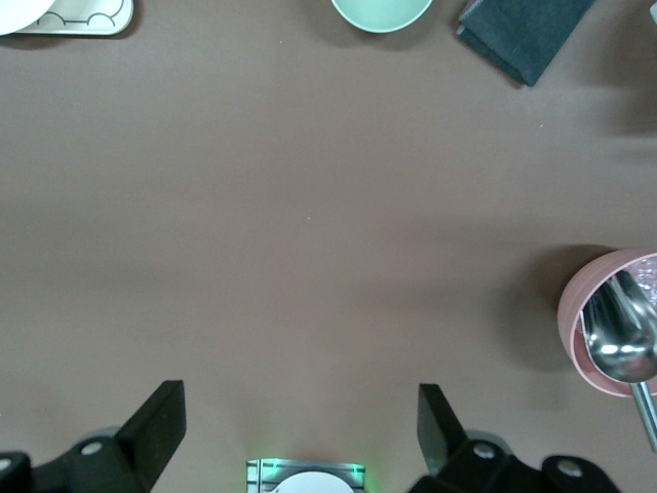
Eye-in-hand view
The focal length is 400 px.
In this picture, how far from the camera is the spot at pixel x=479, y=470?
Around 9.7 centimetres.
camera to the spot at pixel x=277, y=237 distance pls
Around 52.9 centimetres.
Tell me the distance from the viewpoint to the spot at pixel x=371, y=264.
Around 54.1 centimetres.
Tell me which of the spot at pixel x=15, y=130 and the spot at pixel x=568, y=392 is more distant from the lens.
The spot at pixel x=568, y=392.
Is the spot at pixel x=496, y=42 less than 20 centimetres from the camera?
No.
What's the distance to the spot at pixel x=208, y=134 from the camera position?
Around 48.9 centimetres.
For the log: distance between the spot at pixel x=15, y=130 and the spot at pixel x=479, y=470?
Around 60.9 centimetres.
